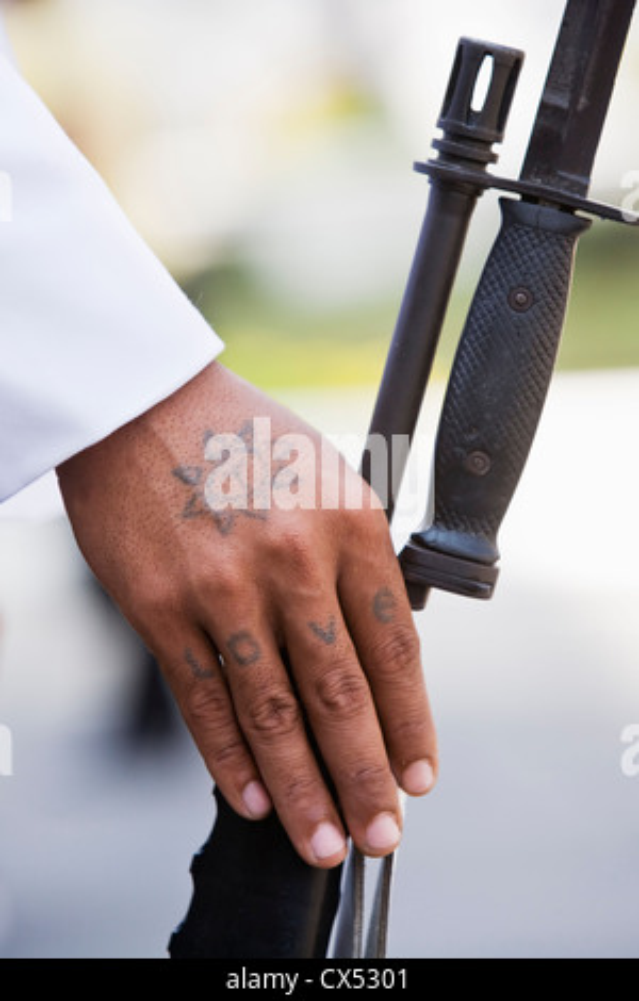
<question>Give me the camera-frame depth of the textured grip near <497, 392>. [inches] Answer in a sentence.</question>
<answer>Along the camera's viewing axis, the textured grip near <497, 392> is 26.1 in out.</answer>
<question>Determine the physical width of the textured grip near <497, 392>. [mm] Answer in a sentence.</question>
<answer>The width across the textured grip near <497, 392> works out to 29 mm.</answer>
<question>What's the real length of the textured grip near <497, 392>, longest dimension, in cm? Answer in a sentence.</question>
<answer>The estimate for the length of the textured grip near <497, 392> is 12.0 cm.</answer>
